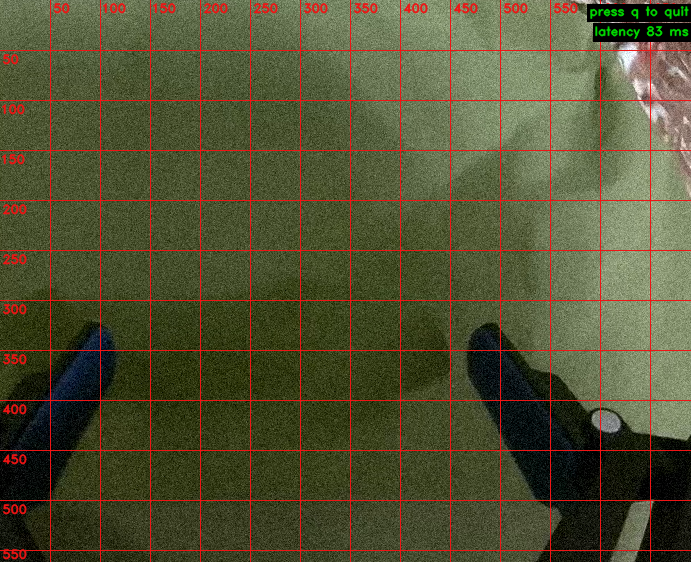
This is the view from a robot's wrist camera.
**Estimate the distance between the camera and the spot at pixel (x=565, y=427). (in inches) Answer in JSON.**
{"estimate_in": 3.1}

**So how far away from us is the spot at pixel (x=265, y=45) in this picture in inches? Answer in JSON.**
{"estimate_in": 7.1}

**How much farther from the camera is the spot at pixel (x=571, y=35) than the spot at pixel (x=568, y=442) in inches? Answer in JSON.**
{"estimate_in": 6.2}

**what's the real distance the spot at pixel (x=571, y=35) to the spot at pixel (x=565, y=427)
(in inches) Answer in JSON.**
{"estimate_in": 10.5}

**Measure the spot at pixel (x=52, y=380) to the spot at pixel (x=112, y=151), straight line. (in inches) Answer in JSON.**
{"estimate_in": 4.4}

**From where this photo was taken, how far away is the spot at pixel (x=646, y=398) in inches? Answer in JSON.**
{"estimate_in": 7.4}

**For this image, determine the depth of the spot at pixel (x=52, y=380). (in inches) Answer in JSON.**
{"estimate_in": 3.2}

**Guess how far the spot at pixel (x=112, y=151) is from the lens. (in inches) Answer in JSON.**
{"estimate_in": 6.1}

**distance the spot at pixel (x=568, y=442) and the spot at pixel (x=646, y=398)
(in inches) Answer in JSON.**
{"estimate_in": 6.5}

